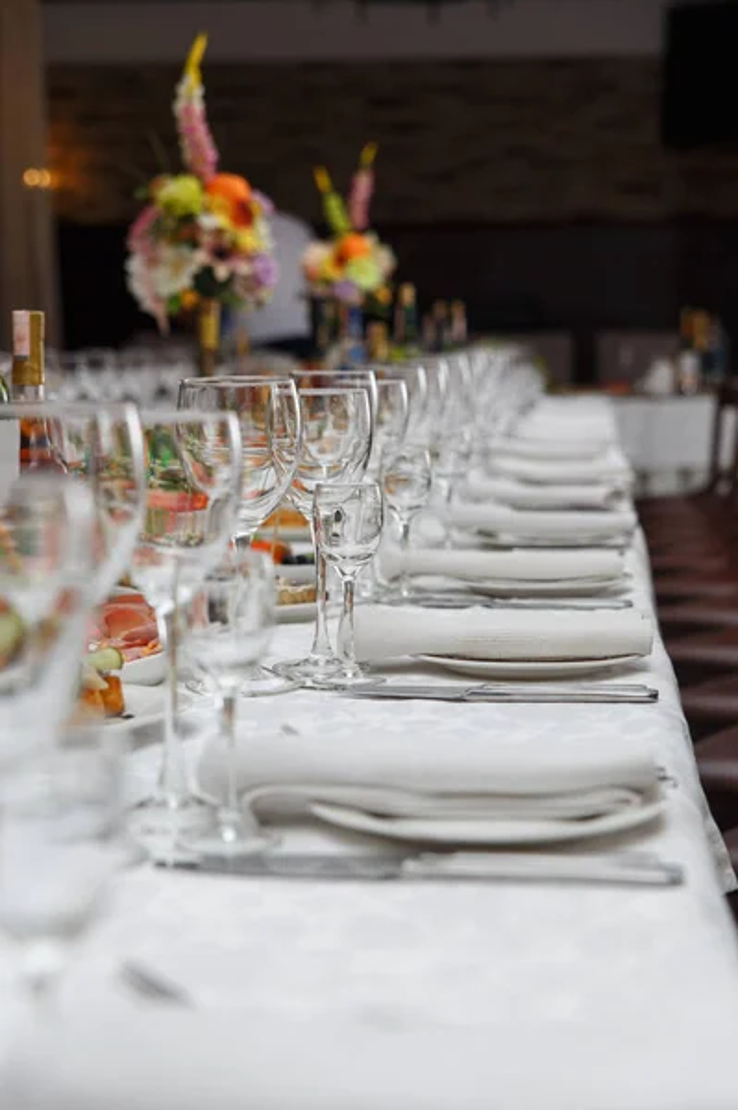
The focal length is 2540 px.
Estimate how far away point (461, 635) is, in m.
1.528
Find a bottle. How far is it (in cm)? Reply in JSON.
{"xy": [32, 391], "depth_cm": 179.2}
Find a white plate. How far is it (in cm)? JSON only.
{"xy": [489, 829], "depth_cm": 116.5}
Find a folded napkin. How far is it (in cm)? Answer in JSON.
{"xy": [435, 774], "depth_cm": 120.1}
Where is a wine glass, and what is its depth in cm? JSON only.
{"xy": [180, 572], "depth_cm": 125.0}
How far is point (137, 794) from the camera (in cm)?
124.7
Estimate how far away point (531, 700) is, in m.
1.439
